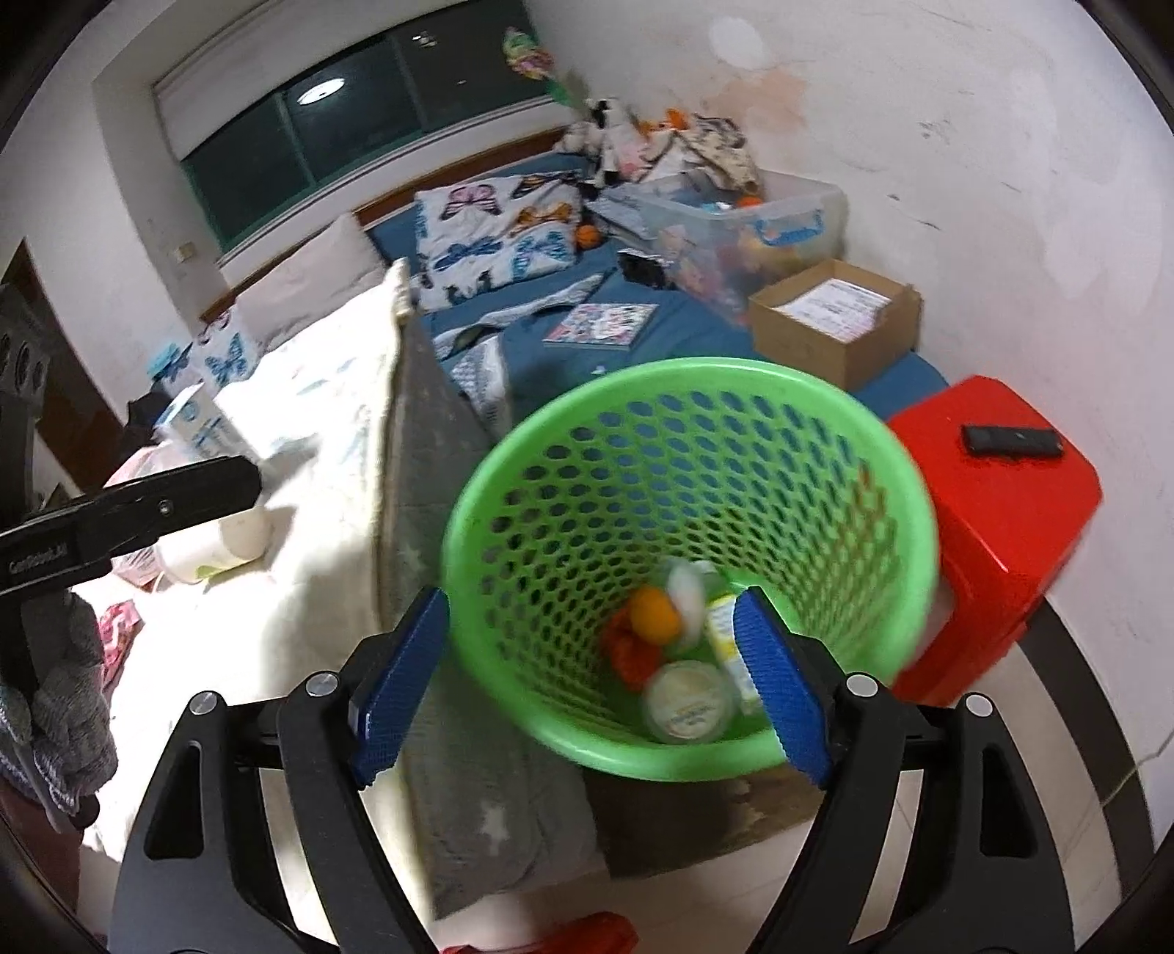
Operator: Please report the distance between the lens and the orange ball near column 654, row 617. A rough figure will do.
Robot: About 39 cm
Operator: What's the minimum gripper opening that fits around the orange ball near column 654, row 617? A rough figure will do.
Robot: About 4 cm
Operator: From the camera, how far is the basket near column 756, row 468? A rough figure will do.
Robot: About 34 cm
